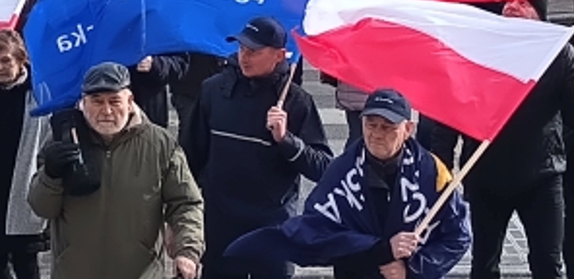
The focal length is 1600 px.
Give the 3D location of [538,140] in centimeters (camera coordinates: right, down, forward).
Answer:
(107, 0, 686)

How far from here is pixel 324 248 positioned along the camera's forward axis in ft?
18.6

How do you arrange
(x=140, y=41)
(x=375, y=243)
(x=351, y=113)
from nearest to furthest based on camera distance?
(x=375, y=243), (x=140, y=41), (x=351, y=113)

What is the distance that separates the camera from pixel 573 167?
7794 millimetres

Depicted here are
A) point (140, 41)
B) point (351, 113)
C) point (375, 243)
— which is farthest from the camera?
point (351, 113)

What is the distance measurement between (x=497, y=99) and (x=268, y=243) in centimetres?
104

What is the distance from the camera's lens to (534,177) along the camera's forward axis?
6849mm

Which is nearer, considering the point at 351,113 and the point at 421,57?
the point at 421,57

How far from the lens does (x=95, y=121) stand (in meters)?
5.68

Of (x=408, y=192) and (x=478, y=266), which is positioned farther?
(x=478, y=266)

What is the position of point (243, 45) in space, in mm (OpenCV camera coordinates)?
(-172, -371, 6318)

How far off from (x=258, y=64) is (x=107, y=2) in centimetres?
76

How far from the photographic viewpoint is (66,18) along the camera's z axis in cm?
658

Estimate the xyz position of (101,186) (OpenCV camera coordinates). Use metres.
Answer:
(-0.66, 0.17, 5.70)

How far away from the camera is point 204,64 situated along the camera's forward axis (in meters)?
8.89

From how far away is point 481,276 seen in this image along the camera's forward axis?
7187 millimetres

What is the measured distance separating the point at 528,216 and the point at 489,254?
0.90 ft

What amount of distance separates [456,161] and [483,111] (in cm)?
268

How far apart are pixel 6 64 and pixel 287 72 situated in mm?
1256

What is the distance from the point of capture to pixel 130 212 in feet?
18.8

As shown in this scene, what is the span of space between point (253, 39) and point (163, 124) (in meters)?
1.96

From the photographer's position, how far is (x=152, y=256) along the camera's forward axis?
5.84 m
